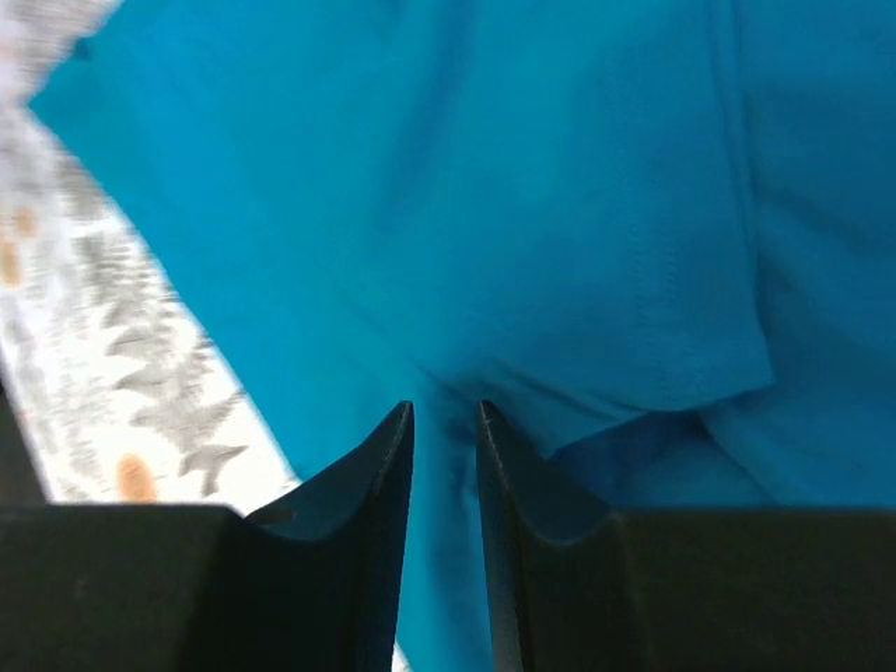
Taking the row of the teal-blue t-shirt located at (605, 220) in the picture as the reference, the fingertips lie below it.
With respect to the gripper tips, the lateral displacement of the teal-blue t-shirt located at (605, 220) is 0.04 meters to the right.
